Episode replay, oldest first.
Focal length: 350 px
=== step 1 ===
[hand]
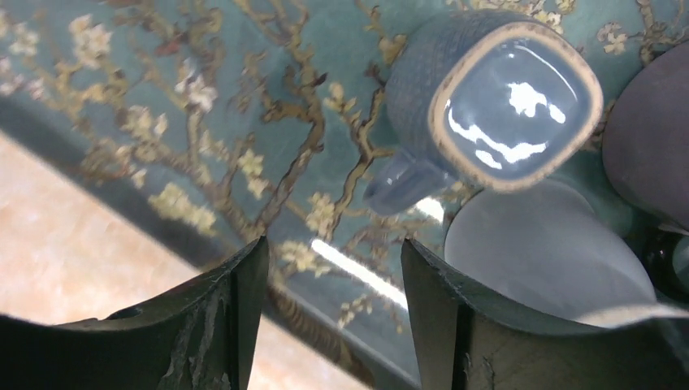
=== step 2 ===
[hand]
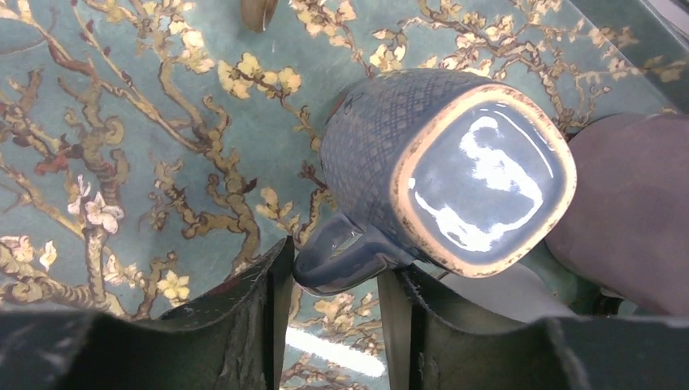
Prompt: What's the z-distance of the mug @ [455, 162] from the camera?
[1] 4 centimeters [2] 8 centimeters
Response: 2

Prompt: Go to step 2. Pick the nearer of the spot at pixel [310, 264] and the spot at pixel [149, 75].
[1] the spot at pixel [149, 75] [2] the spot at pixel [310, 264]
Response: 2

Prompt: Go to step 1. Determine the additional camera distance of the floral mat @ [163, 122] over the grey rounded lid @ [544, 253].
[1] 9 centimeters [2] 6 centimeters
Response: 2

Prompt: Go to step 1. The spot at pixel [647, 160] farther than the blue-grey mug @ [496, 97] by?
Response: 6 centimeters

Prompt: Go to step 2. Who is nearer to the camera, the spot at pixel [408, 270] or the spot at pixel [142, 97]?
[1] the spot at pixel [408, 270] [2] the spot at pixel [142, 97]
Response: 1

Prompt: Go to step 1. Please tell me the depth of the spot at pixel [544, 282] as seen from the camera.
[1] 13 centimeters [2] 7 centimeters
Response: 1

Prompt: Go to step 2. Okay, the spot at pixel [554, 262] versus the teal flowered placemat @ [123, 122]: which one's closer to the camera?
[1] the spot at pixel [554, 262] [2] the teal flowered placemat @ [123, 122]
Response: 2

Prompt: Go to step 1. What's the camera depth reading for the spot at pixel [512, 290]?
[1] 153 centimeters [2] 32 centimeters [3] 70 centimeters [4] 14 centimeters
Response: 4

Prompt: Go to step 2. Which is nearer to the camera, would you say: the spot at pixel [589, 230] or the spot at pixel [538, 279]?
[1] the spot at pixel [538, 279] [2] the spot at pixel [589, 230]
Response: 2

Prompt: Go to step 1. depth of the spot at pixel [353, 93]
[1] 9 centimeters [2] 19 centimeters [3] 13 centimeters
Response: 2

